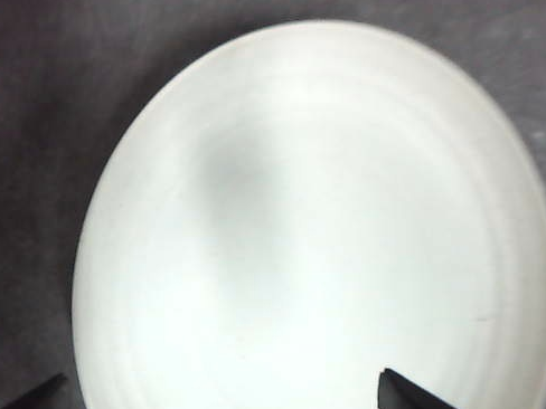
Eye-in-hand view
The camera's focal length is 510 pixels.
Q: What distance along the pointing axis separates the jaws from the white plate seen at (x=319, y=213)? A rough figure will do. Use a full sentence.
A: The gripper's remaining advance to be level with the white plate seen at (x=319, y=213) is 10 cm.
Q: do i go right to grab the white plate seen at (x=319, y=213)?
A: Yes
